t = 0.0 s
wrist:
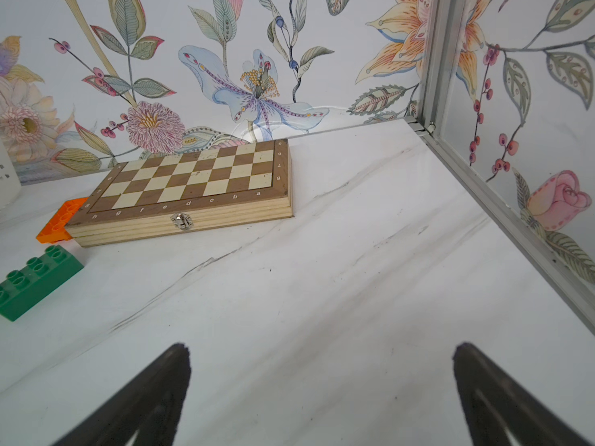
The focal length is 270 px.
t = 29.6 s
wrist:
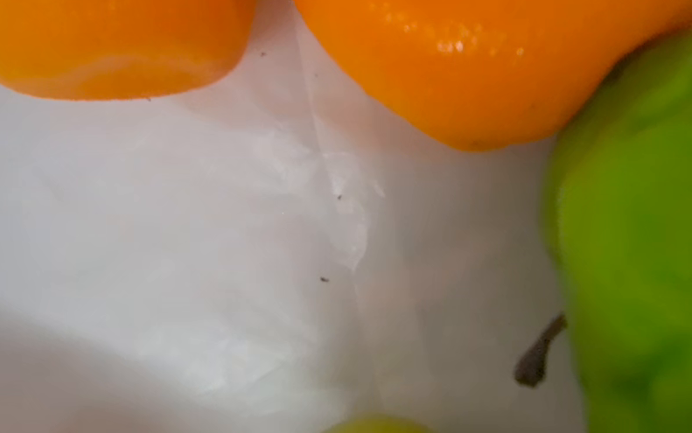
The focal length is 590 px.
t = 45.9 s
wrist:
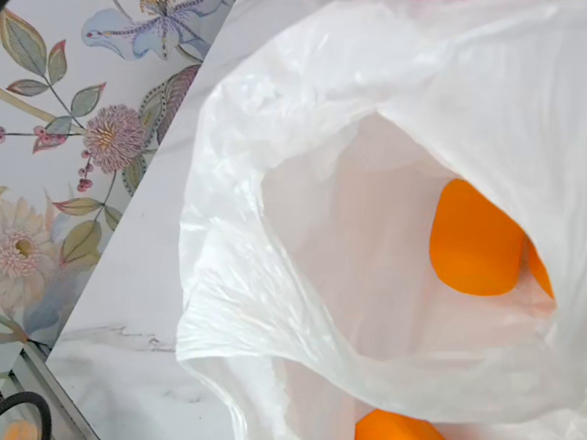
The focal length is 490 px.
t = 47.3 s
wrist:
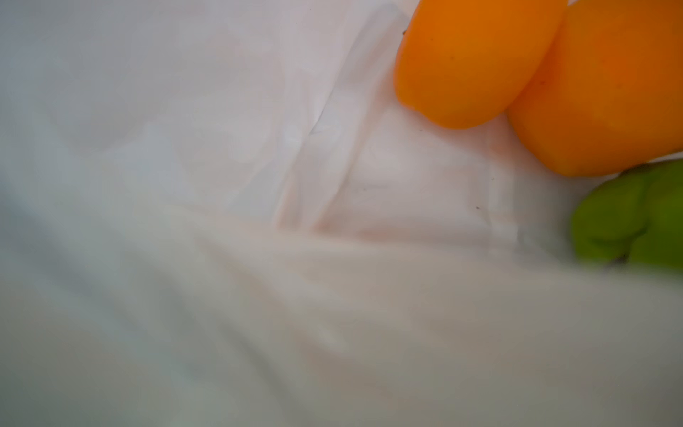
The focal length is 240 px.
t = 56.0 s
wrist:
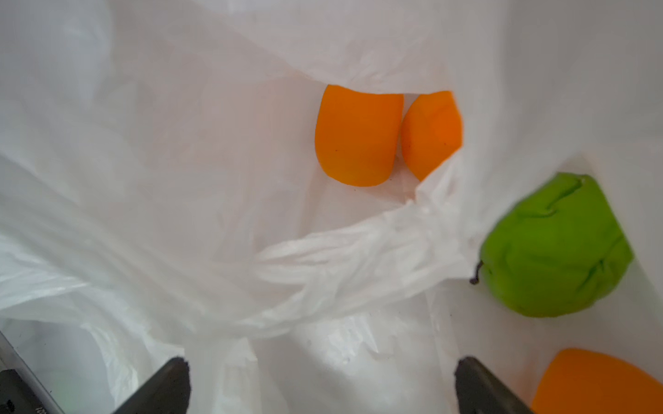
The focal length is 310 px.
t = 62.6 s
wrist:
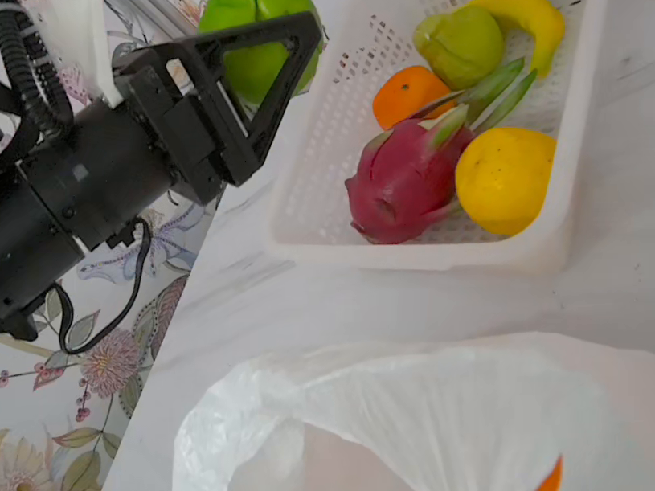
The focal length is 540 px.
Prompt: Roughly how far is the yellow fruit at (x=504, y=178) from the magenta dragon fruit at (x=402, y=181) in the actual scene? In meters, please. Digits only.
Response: 0.082

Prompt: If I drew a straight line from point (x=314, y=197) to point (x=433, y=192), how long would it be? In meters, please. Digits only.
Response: 0.118

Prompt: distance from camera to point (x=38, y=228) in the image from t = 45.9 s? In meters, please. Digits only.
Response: 0.636

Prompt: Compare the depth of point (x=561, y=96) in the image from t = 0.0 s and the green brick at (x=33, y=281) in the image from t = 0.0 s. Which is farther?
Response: green brick at (x=33, y=281) in the image from t = 0.0 s

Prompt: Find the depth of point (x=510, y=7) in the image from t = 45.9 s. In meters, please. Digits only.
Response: 0.089

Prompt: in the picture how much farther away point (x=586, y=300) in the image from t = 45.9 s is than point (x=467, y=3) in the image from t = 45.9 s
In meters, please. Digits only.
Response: 0.036

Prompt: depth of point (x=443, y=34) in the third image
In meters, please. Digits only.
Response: 0.097

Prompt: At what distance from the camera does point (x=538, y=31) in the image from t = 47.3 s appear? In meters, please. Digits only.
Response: 0.089

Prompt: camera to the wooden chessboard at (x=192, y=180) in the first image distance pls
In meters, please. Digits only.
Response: 0.333

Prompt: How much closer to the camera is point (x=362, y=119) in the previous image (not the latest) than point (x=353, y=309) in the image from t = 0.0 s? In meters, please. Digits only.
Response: 0.035

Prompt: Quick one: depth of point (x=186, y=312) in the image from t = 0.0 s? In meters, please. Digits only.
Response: 0.248

